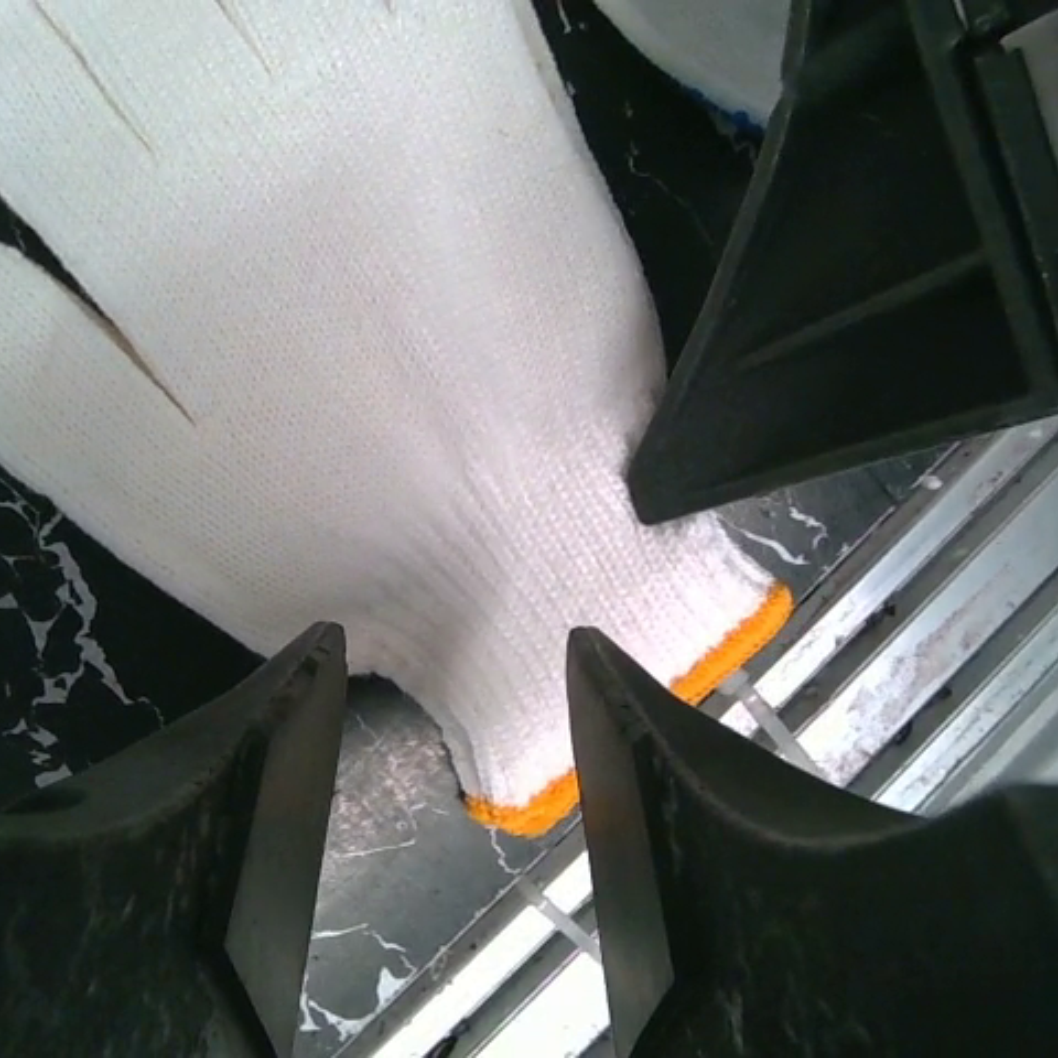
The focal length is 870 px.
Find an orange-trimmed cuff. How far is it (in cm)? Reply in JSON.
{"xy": [527, 821], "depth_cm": 18.4}
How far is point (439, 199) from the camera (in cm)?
17.7
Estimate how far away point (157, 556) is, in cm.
17.7
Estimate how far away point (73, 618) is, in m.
0.181
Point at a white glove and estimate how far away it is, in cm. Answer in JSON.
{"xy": [355, 402], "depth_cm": 17.7}
